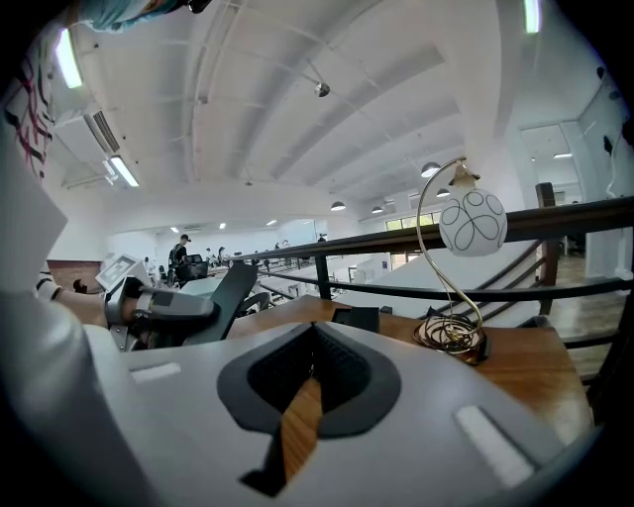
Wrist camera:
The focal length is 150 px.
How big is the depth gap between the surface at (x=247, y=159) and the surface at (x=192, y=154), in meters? 1.10 m
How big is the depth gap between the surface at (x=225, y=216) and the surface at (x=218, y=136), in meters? 1.80 m
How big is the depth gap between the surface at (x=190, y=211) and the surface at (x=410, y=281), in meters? 2.10 m
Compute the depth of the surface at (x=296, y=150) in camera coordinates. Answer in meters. 3.77 m
